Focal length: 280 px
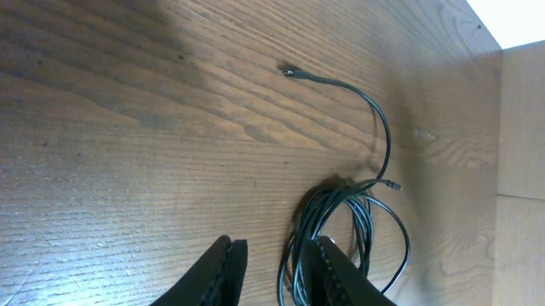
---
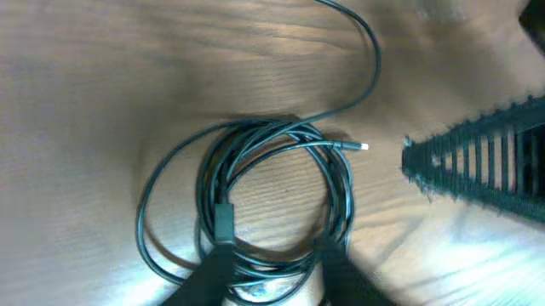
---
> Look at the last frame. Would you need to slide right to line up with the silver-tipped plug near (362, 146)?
Yes
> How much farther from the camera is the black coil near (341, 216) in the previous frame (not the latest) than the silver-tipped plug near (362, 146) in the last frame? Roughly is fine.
4 cm
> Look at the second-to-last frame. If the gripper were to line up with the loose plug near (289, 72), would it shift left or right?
Right
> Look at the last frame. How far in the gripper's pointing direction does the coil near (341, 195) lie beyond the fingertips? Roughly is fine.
14 cm
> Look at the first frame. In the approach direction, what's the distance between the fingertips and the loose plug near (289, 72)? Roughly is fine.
19 cm
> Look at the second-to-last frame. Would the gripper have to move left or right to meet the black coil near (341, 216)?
Right
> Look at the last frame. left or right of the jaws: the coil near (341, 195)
Right
